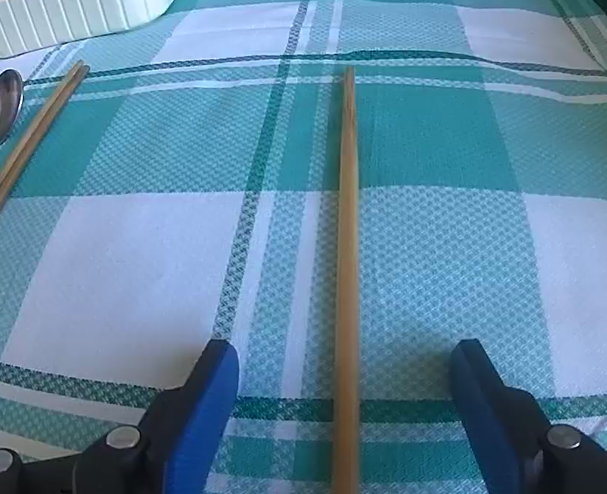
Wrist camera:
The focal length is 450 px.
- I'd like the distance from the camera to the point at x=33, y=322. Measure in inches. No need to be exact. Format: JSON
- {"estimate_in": 5}
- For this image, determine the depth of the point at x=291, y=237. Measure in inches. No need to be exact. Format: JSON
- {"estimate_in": 6}
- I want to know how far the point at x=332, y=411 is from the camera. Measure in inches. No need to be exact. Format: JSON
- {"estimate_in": 5}
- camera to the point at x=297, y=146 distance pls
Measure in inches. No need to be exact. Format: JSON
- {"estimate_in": 7}
